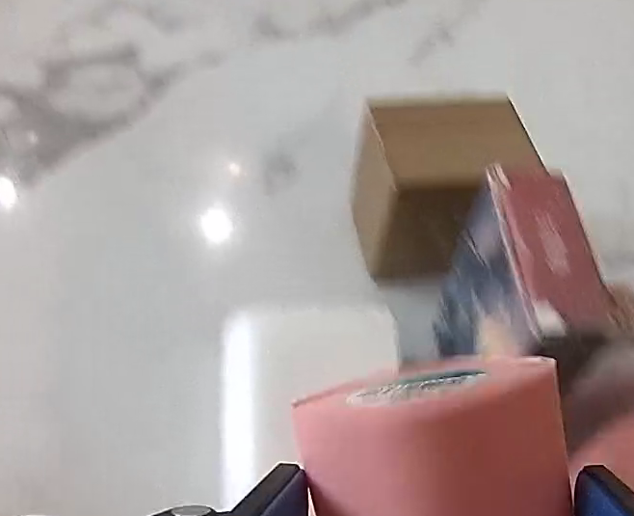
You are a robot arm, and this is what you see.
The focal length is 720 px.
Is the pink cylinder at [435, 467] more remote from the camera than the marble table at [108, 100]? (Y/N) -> N
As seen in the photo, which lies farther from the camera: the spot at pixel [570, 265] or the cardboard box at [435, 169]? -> the cardboard box at [435, 169]
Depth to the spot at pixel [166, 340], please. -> 26.5 centimetres
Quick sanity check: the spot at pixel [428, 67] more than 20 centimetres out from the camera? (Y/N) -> Y
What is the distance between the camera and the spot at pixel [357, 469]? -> 12.2 centimetres
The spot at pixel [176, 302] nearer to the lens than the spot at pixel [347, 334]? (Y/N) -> N
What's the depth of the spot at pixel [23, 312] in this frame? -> 26.8 centimetres
